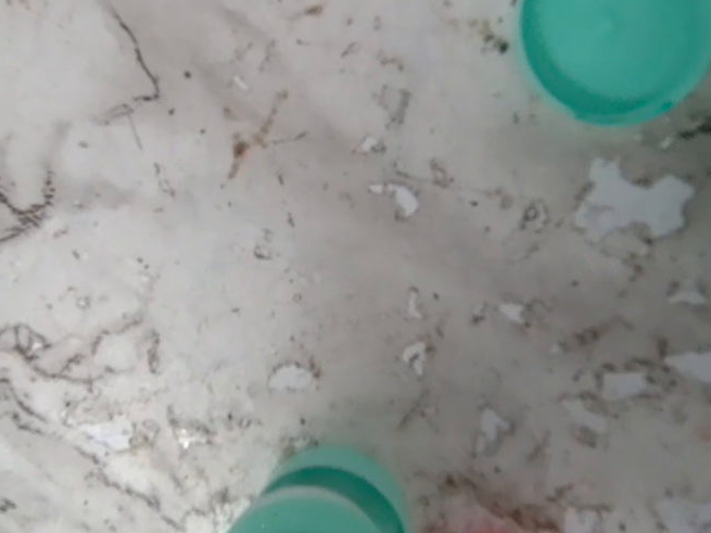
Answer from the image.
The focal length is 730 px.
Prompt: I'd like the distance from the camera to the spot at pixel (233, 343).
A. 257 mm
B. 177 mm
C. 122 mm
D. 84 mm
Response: C. 122 mm

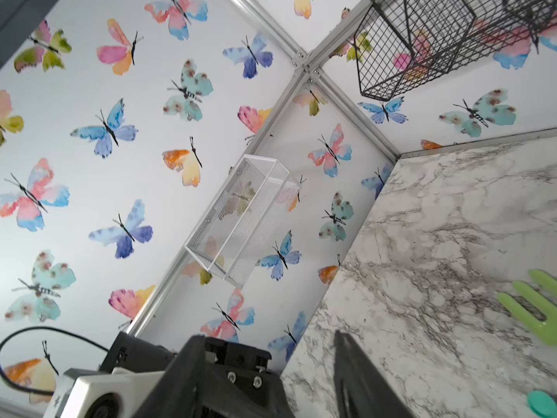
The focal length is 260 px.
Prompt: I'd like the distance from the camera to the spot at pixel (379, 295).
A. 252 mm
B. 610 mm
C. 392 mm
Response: B. 610 mm

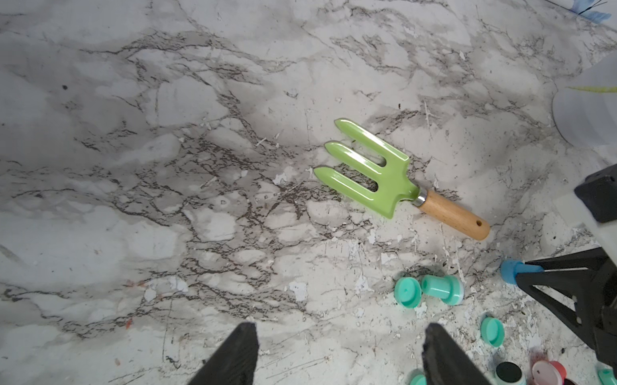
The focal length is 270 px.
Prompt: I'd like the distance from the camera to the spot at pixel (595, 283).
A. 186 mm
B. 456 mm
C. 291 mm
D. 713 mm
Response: A. 186 mm

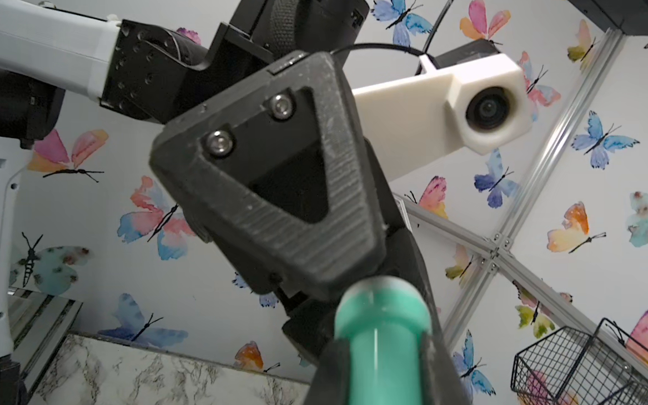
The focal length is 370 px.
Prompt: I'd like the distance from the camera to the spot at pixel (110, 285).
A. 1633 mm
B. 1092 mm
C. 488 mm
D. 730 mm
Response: D. 730 mm

